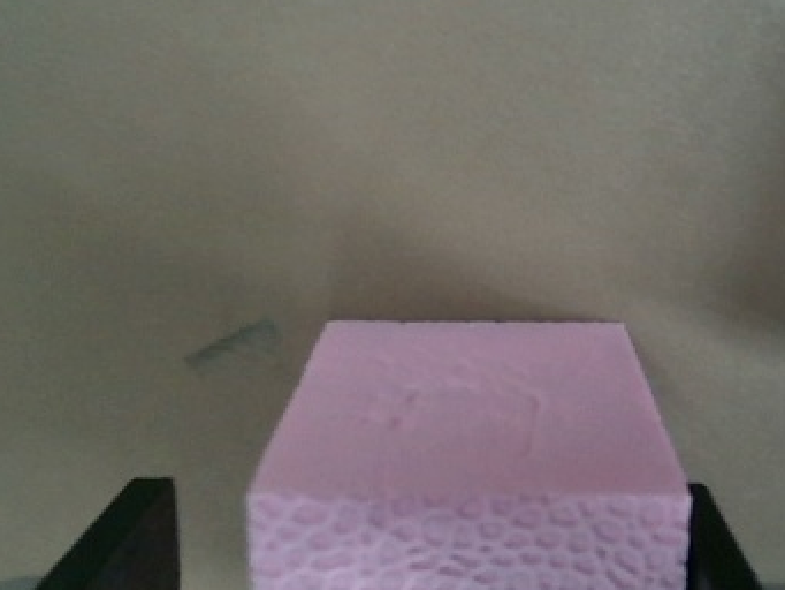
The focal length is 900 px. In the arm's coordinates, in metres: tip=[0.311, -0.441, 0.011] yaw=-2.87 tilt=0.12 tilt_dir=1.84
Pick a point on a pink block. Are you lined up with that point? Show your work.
Pink block: at (470, 492)
Going straight down, the gripper lands at: (418, 538)
Offset right in the image ≈ 0.011 m
Offset up in the image ≈ 0.032 m
Image right, in the arm's axes = (cos(yaw), sin(yaw)) = (cos(-2.87), sin(-2.87)) = (-0.963, -0.268)
Image up, in the arm's axes = (-sin(yaw), cos(yaw)) = (0.268, -0.963)
Move = offset right · image right + offset up · image up = 0.011 · (-0.963, -0.268) + 0.032 · (0.268, -0.963) = (-0.002, -0.034) m
Target = tip + move = (0.311, -0.441) + (-0.002, -0.034) = (0.309, -0.475) m
Length of the move = √((-0.002)² + (-0.034)²) = 0.034 m
Lined up (within 0.02 m)? 0.034 ≥ 0.02, so no
